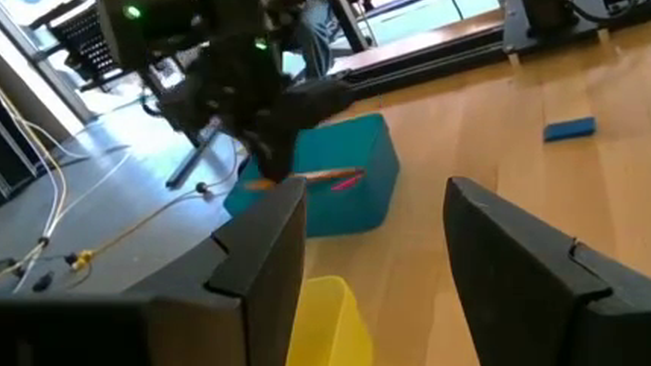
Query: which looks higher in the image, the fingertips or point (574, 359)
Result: the fingertips
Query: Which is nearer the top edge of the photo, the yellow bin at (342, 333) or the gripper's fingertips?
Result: the gripper's fingertips
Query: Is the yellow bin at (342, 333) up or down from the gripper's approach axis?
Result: down
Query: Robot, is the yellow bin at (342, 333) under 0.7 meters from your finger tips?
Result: yes
